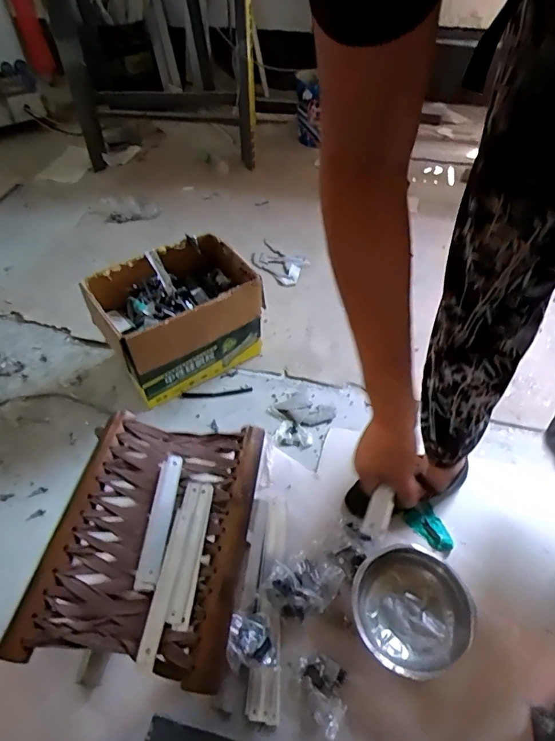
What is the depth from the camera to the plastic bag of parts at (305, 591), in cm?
71.6
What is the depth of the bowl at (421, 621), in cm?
68.9
